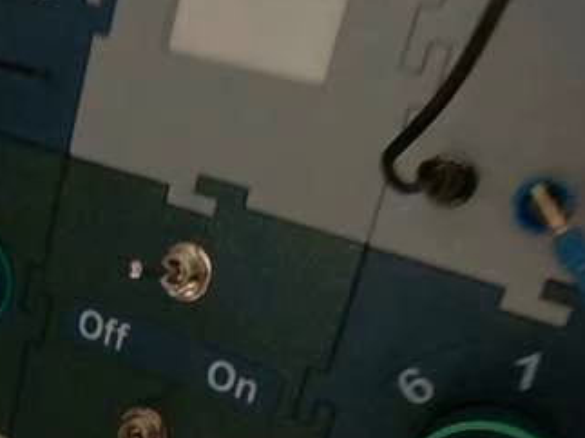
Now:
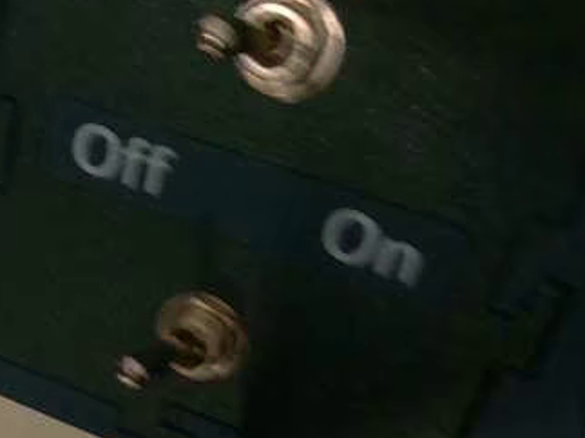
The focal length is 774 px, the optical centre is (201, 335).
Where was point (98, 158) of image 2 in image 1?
[92, 329]
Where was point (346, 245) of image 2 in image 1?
[219, 381]
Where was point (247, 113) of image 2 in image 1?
[166, 307]
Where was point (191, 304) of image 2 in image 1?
[137, 413]
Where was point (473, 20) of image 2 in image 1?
[273, 265]
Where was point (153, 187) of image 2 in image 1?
[118, 345]
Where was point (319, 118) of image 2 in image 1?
[202, 311]
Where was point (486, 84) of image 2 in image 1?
[282, 296]
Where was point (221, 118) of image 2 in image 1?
[154, 309]
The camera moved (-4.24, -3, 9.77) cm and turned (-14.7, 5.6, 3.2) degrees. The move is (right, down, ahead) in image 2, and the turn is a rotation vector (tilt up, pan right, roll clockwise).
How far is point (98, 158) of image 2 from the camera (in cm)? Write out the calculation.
In image 1: (92, 329)
Lens distortion: small
Corrected for the turn = (92, 329) rotated by (14.7, -5.6, -3.2) degrees = (2, 132)
Parallax in x = 2 - 98 = -96 px
Pixels from centre = 2 - 201 = -199 px
Depth = (focal length * move right - pixels from centre * move ahead) / parallax = (774 * (-4.24) - (-199) * 9.77) / (-96) = (-3281.76 - (-1944.23)) / (-96) = -1337.53 / (-96) = 13.9 cm
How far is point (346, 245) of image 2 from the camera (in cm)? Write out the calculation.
In image 1: (219, 381)
Lens distortion: small
Corrected for the turn = (219, 381) rotated by (14.7, -5.6, -3.2) degrees = (139, 181)
Parallax in x = 139 - 346 = -207 px
Pixels from centre = 139 - 201 = -62 px
Depth = (focal length * move right - pixels from centre * move ahead) / parallax = (774 * (-4.24) - (-62) * 9.77) / (-207) = (-3281.76 - (-605.74)) / (-207) = -2676.02 / (-207) = 12.9 cm
